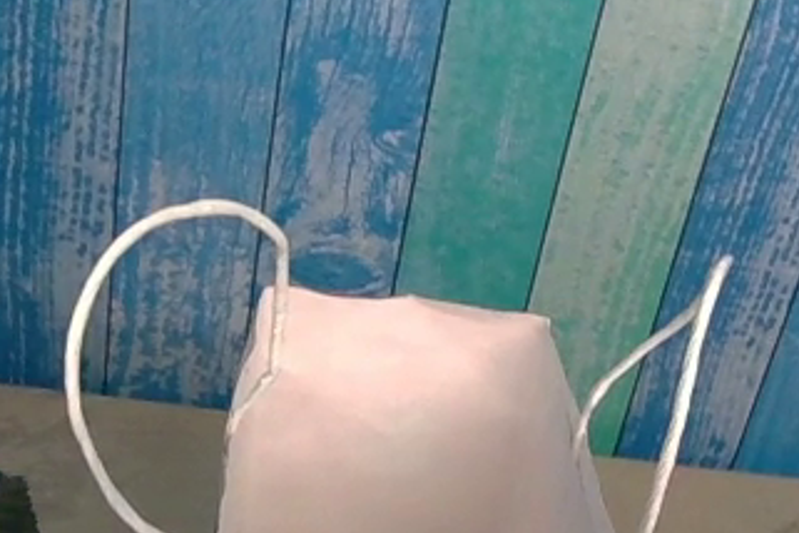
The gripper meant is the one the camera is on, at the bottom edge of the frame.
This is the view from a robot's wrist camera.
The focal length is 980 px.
Teleop question: on the wrist feed, do I drive up or down to aim at the paper bag @ column 406, row 529?
A) down B) up
A) down

Say whether the paper bag @ column 406, row 529 is left of the gripper.
A) Yes B) No
A) Yes

how far is the paper bag @ column 406, row 529 in front of gripper along the direction its pointing
A) 23.9 centimeters B) 5.2 centimeters C) 11.2 centimeters
A) 23.9 centimeters

